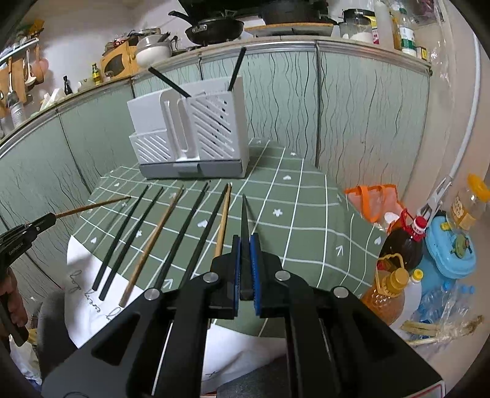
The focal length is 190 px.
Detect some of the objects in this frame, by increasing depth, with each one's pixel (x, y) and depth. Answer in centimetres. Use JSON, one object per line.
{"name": "orange bag", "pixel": [373, 202], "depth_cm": 53.4}
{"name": "white bowl", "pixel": [149, 56], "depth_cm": 62.5}

